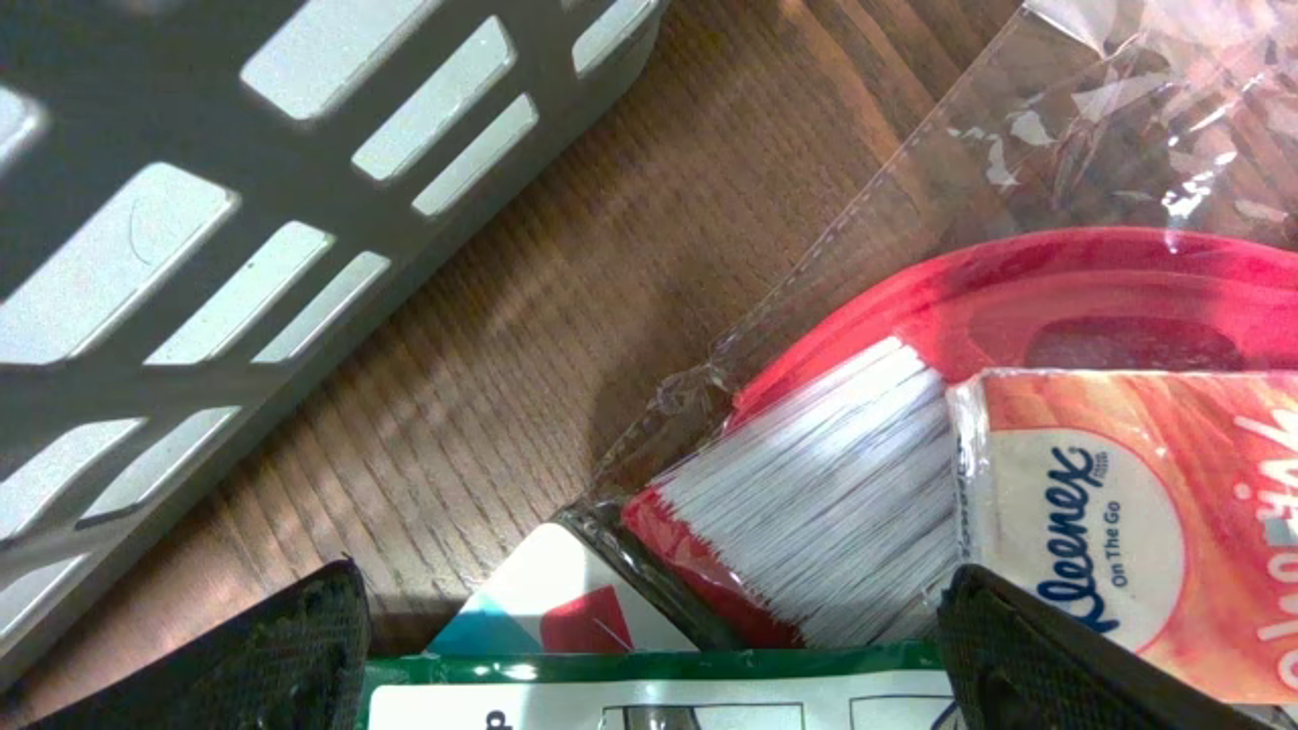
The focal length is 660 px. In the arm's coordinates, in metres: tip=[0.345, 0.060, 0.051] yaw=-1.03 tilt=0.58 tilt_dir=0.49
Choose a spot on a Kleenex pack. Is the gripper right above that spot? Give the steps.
Kleenex pack: at (1136, 528)
Going straight down, the gripper lands at: (641, 544)
Gap right in the picture ~ 0.079 m
Gap up in the picture ~ 0.010 m
Picture right, in the arm's axes = (cos(yaw), sin(yaw)) = (cos(-1.03), sin(-1.03)) = (0.515, -0.857)
Picture up, in the arm's axes = (-sin(yaw), cos(yaw)) = (0.857, 0.515)
Move = gap right * picture right + gap up * picture up = 0.079 * (0.515, -0.857) + 0.010 * (0.857, 0.515) = (0.049, -0.063) m
New position = tip + move = (0.345, 0.060) + (0.049, -0.063) = (0.394, -0.003) m
Length of the move = sqrt(0.049**2 + (-0.063)**2) = 0.080 m
Lined up (within 0.02 m)? 0.080 >= 0.02, so no
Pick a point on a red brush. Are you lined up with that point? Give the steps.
Red brush: at (852, 487)
Going straight down, the gripper lands at: (641, 544)
Gap right in the picture ~ 0.047 m
Gap up in the picture ~ 0.014 m
Picture right, in the arm's axes = (cos(yaw), sin(yaw)) = (cos(-1.03), sin(-1.03)) = (0.515, -0.857)
Picture up, in the arm's axes = (-sin(yaw), cos(yaw)) = (0.857, 0.515)
Move = gap right * picture right + gap up * picture up = 0.047 * (0.515, -0.857) + 0.014 * (0.857, 0.515) = (0.036, -0.033) m
New position = tip + move = (0.345, 0.060) + (0.036, -0.033) = (0.381, 0.027) m
Length of the move = sqrt(0.036**2 + (-0.033)**2) = 0.049 m
Lined up (within 0.02 m)? 0.049 >= 0.02, so no
